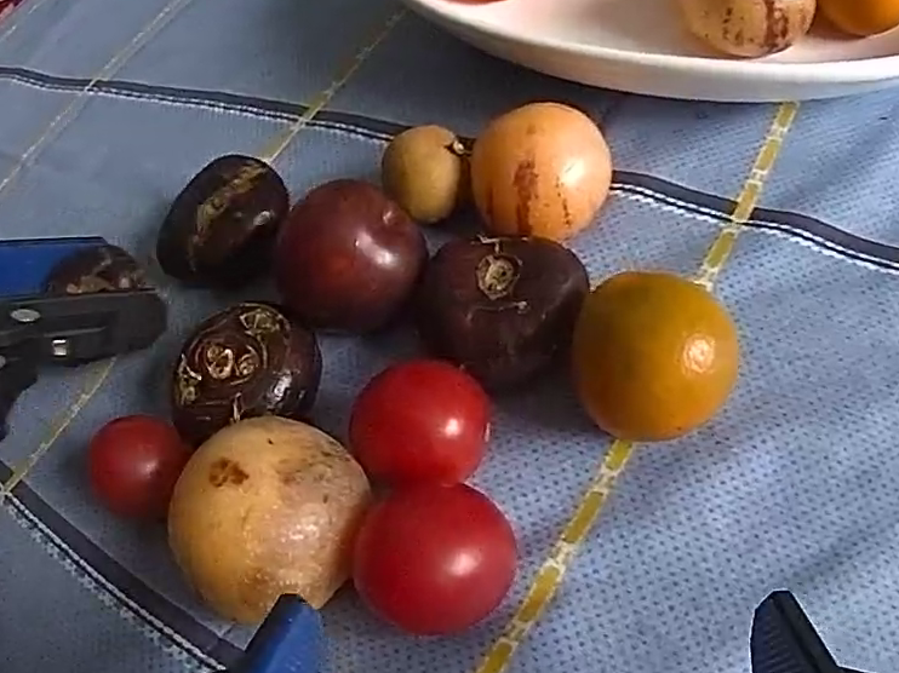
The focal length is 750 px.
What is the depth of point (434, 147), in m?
0.19
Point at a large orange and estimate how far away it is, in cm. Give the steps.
Position in the image: (653, 355)
Endpoints: (655, 272), (655, 439)
Apparent size = 439 - 272 = 167 px
Actual size ~ 3.6 cm
Depth = focal length * actual size / apparent size = 750 * 3.6 / 167 = 16.2 cm
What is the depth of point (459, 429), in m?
0.16
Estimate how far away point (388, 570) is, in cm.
13.7
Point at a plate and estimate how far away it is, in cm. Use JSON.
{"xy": [585, 27], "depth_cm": 23.1}
